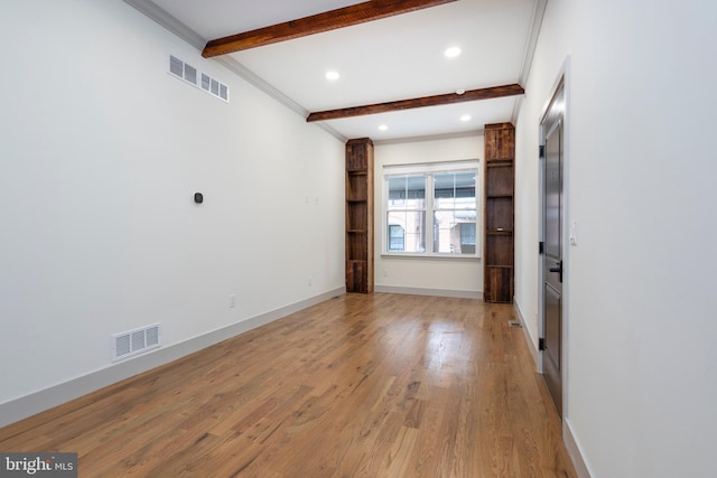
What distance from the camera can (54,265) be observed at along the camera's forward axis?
7.09 ft

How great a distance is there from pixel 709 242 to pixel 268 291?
408cm

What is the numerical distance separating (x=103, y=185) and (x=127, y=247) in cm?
50

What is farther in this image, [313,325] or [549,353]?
[313,325]

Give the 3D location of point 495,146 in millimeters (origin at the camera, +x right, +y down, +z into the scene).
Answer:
(2308, -1564, 5477)

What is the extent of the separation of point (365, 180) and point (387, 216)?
85 centimetres

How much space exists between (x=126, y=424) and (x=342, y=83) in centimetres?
398

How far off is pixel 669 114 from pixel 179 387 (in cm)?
305

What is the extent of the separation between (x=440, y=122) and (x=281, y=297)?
383 cm

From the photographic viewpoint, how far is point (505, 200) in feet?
18.7

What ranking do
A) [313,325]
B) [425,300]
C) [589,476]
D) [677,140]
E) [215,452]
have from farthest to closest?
[425,300]
[313,325]
[215,452]
[589,476]
[677,140]

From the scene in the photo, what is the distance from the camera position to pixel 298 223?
4.94 metres

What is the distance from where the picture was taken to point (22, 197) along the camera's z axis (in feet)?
6.63

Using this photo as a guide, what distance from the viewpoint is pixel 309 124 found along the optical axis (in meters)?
5.27

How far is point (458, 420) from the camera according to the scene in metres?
2.03

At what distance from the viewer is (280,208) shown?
453 centimetres

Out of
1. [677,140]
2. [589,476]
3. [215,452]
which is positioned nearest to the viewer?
[677,140]

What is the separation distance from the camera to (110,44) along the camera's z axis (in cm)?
247

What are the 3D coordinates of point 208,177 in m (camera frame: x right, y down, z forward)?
(-1.53, -0.63, 3.34)

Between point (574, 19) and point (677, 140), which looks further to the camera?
point (574, 19)

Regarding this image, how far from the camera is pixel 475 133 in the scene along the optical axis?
593cm

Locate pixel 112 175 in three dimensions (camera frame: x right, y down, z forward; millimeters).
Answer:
(-1879, -488, 2488)

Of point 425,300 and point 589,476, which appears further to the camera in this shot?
point 425,300
